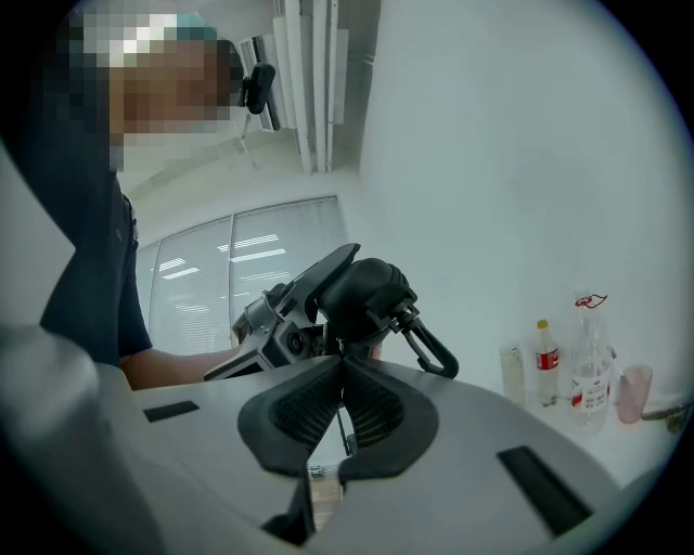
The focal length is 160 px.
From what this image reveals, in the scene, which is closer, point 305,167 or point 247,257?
point 247,257

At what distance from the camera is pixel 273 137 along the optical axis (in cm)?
180.6

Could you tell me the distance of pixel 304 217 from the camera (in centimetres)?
151.4

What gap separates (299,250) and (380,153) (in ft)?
3.40

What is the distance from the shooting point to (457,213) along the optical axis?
54.3cm

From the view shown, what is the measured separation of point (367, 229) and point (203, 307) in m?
1.66

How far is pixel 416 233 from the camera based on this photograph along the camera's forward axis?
0.86 metres

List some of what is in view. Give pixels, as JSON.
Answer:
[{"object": "black clip", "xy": [431, 345]}, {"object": "case", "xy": [364, 286]}]

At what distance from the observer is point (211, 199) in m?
1.56

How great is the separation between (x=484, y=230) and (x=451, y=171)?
10.52 inches

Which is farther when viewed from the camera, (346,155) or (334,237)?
(346,155)

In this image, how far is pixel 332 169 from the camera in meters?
1.73

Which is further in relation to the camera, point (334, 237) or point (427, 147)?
point (334, 237)

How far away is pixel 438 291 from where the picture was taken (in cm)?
73.8

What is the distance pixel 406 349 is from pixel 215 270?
1.77 metres

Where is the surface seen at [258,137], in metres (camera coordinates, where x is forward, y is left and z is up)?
(1.729, 1.187, 1.907)

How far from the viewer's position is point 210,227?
4.727 feet

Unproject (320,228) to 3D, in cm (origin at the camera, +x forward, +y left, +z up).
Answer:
(147.8, 21.8, 42.5)
